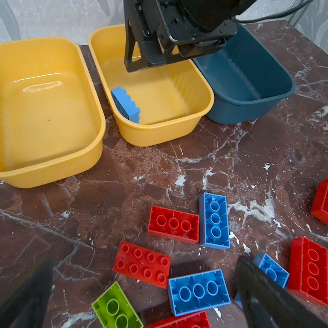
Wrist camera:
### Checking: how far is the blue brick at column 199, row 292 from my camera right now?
About 210 millimetres.

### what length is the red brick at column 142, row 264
About 64 millimetres.

